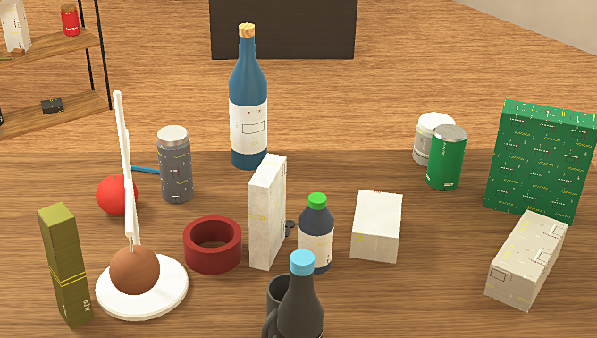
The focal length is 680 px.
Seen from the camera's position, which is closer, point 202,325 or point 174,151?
point 202,325

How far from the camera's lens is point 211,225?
3.905 ft

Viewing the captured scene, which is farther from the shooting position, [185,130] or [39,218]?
[185,130]

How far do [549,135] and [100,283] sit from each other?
802 mm

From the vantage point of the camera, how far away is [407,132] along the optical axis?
2807mm

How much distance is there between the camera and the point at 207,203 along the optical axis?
130.2cm

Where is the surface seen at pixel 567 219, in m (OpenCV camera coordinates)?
(0.499, 0.093, 1.265)

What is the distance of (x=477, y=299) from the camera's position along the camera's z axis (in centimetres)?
110.7

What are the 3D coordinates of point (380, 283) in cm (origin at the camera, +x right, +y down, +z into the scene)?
(13.5, 19.0, 113.0)

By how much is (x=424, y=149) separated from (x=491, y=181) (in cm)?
17.1

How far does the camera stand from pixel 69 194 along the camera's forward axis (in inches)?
51.77

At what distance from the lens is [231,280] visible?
1.128 meters

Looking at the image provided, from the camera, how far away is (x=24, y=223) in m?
1.236

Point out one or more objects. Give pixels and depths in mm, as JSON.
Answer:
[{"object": "bottle", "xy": [317, 232], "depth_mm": 1094}, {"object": "box", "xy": [541, 160], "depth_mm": 1221}]

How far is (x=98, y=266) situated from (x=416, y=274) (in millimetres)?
538

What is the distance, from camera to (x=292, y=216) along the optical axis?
1274mm

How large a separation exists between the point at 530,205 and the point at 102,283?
78.1 cm
